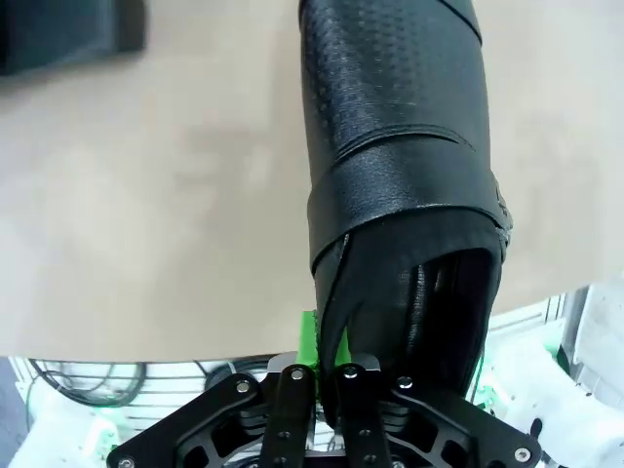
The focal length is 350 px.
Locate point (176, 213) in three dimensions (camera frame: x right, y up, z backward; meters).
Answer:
(-0.115, 0.020, -0.289)

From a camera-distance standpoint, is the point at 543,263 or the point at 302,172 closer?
the point at 302,172

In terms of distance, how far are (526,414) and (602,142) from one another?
412 millimetres

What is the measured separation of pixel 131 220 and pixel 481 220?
0.285m

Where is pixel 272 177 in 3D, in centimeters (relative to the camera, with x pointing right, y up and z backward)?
(-3.2, 4.9, -29.1)

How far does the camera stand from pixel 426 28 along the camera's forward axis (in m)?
0.105

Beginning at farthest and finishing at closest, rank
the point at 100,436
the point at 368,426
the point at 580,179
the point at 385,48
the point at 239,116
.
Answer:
1. the point at 100,436
2. the point at 580,179
3. the point at 239,116
4. the point at 385,48
5. the point at 368,426

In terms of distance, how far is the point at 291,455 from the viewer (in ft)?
0.243

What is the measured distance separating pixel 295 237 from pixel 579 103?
14.11 inches

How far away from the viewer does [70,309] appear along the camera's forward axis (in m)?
0.300

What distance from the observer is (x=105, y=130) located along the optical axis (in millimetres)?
262

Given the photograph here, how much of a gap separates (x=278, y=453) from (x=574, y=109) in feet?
1.415

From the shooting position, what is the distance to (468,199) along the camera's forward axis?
0.296 feet

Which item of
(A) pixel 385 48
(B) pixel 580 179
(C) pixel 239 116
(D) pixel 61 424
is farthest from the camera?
(D) pixel 61 424

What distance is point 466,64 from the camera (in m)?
0.112

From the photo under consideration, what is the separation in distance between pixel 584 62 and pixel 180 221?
0.478 meters

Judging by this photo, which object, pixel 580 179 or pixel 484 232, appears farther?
pixel 580 179

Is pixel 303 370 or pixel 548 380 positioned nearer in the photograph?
pixel 303 370

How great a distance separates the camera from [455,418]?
0.083 m

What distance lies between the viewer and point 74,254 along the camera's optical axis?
28.7 centimetres

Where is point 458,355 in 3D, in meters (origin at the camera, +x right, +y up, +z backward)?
(0.054, -0.043, -0.116)

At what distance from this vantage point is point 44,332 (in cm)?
30.3
